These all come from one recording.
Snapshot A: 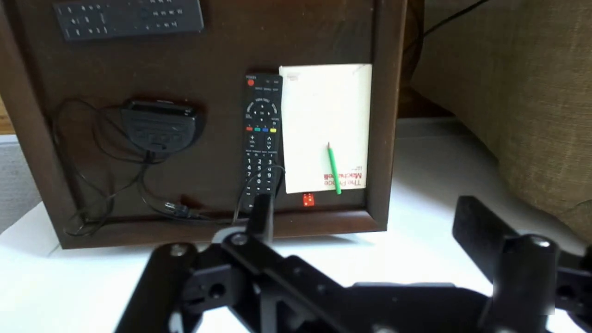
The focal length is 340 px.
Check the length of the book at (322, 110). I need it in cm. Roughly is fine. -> 19 cm
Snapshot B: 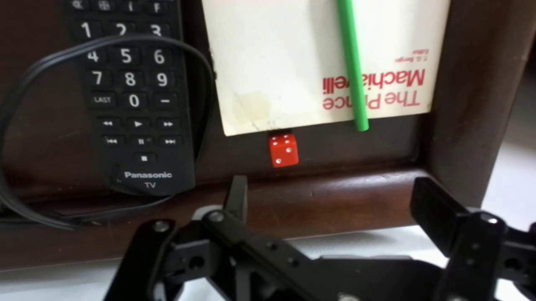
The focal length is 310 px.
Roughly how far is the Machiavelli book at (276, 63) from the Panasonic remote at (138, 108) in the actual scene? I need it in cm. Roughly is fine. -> 8 cm
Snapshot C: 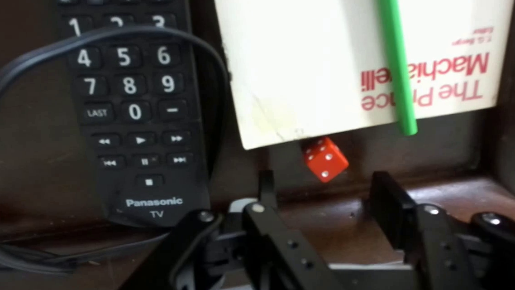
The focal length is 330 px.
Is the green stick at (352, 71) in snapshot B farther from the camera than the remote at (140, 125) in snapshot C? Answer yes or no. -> Yes
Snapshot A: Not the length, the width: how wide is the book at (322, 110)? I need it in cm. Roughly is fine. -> 12 cm
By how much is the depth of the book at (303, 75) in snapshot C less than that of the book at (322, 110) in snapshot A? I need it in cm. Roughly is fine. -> 33 cm
